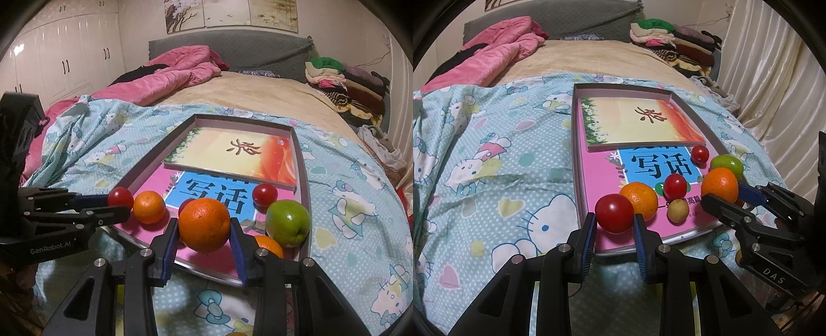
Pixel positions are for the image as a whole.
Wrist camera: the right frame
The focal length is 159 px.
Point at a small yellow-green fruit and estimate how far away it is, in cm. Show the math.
Position in the image: (678, 210)
Opposite edges: (670, 222), (684, 201)
Size in pixels = sqrt((684 - 670)^2 + (222 - 201)^2) = 25 px
Physical size ≈ 2.5 cm
Distance = focal length * physical size / size in pixels = 159 * 2.5 / 25 = 15.9 cm
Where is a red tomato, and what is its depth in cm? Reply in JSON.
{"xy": [614, 217], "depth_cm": 10.9}
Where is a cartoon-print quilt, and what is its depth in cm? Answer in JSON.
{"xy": [490, 165], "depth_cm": 15.1}
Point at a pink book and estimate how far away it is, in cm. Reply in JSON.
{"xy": [599, 176], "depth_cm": 18.0}
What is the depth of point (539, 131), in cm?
20.4
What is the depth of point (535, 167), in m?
0.167
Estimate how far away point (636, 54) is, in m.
0.725
